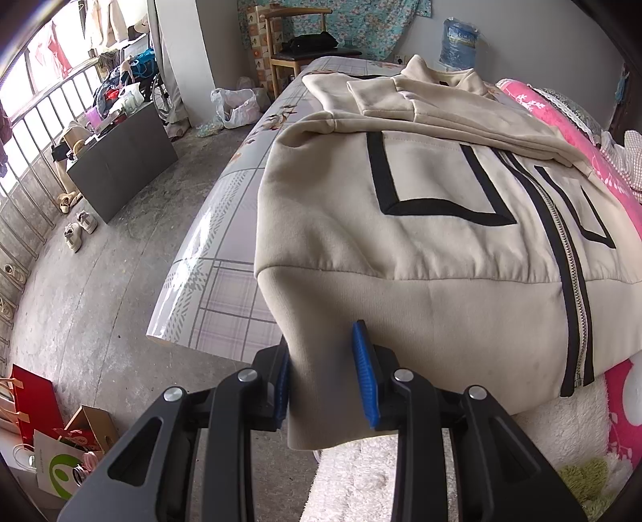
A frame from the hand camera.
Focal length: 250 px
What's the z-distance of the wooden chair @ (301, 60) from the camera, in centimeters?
Estimated at 84.3 cm.
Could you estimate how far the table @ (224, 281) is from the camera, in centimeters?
The table @ (224, 281) sits about 14.7 cm away.
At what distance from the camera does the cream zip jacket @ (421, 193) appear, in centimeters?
It's 16.7 cm away.
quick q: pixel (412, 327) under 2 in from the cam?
nope
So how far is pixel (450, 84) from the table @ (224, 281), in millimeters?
They're about 537 mm apart.
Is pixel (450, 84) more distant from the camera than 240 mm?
yep
